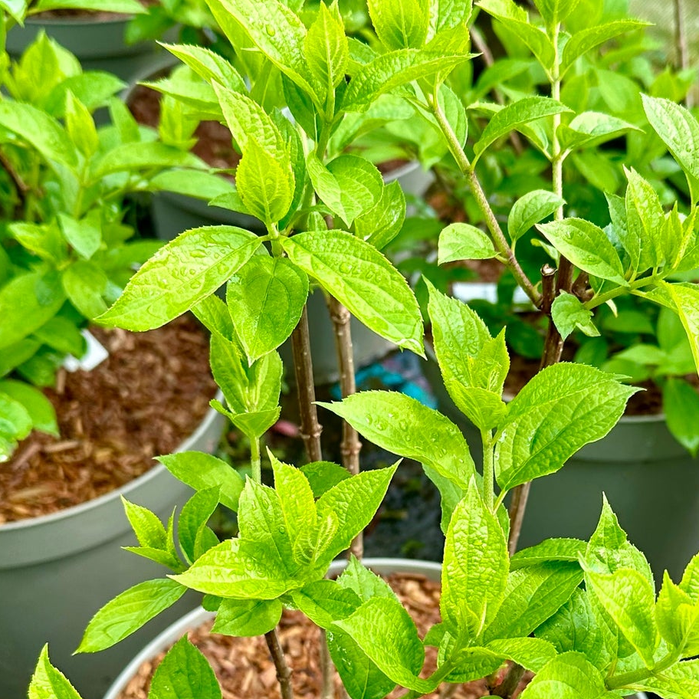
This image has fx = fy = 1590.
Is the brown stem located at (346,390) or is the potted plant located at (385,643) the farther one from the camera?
the brown stem
